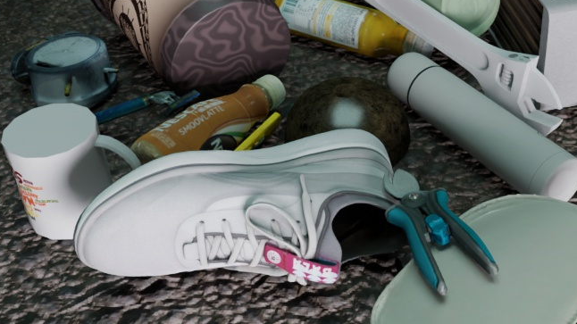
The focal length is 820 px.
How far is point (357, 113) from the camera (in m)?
0.747
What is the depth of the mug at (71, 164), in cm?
69.3
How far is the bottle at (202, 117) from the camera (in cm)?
76.4
